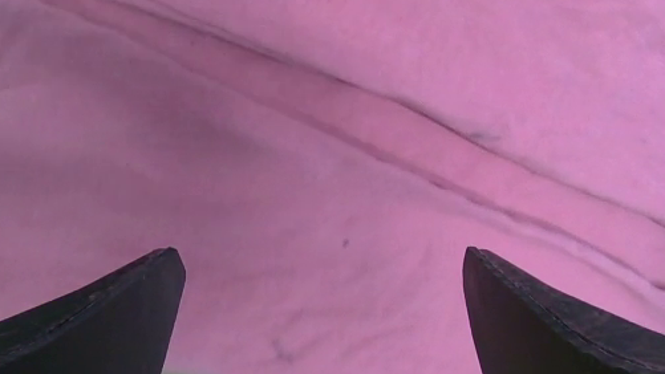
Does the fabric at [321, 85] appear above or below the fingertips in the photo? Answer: Above
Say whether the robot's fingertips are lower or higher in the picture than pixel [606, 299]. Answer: Higher
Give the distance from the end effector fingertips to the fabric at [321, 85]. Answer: Approx. 7.5 cm
